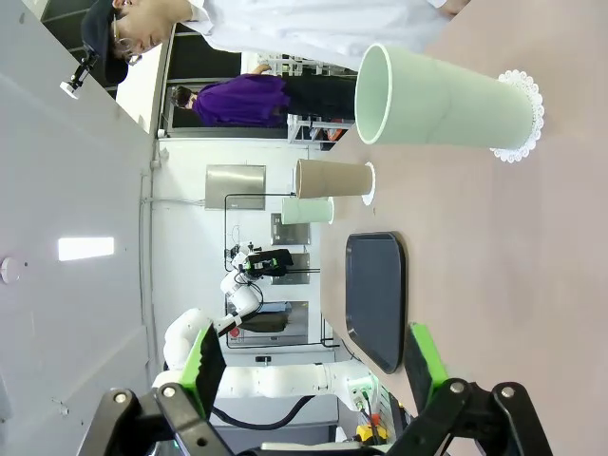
When the point at (121, 121) and the point at (510, 247) are compared by distance to the camera, the closer is the point at (510, 247).
The segment joining the point at (510, 247) and the point at (17, 161) has a length of two hundred forty-eight centimetres.
Checking the point at (494, 83) against the point at (367, 43), the farther from the camera turns out to be the point at (367, 43).
distance from the point at (441, 123) to the point at (494, 83) is roughly seven centimetres
A string stretched from the point at (121, 121) to the point at (501, 95) would measure four hundred two centimetres.
